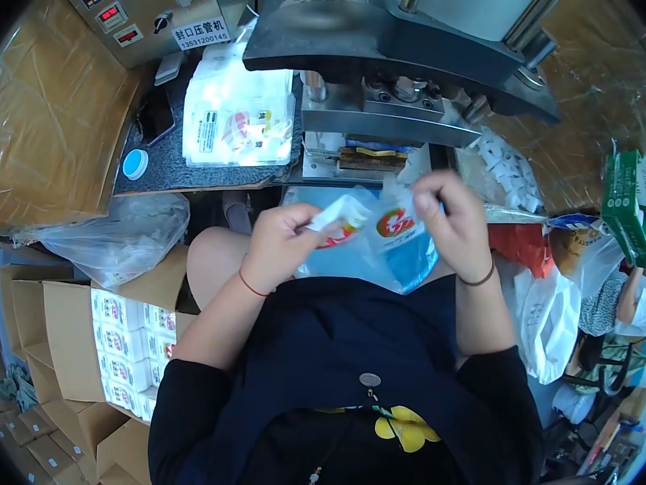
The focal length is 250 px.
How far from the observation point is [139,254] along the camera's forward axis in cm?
57.3

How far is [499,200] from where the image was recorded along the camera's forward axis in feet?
1.23

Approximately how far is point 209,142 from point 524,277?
40.39 inches

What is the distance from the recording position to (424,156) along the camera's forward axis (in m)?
0.40

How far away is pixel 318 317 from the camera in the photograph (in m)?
0.37

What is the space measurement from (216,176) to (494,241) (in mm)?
885

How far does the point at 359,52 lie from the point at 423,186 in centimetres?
14.2

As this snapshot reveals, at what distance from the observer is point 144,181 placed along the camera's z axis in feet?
1.26

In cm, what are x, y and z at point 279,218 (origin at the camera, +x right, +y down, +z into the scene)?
(-5.0, -2.7, 28.4)

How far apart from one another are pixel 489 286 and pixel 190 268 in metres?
0.53

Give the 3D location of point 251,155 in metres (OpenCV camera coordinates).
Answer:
(-0.120, -0.145, 0.390)

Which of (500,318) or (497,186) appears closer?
(500,318)

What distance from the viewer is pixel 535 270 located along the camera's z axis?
535 millimetres

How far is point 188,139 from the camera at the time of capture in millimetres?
363

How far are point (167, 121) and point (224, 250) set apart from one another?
32.4 centimetres

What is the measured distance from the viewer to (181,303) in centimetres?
66.7

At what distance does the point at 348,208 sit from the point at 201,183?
10.40 inches

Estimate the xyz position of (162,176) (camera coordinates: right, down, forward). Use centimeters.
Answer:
(-30.0, -12.2, 38.5)

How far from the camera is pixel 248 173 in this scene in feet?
1.27
